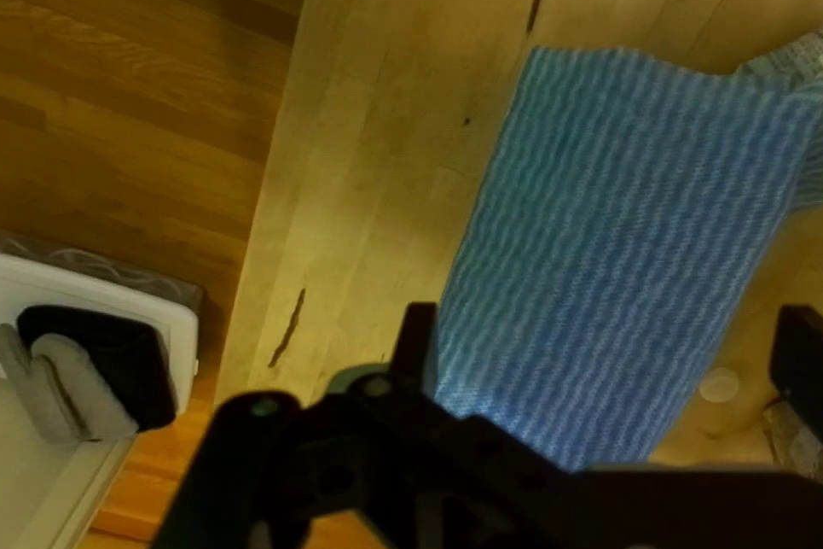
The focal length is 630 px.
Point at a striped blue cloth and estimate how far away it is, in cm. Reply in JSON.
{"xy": [660, 160], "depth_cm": 23.4}
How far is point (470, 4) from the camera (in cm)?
30.2
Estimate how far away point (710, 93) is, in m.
0.231
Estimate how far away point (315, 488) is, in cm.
11.3
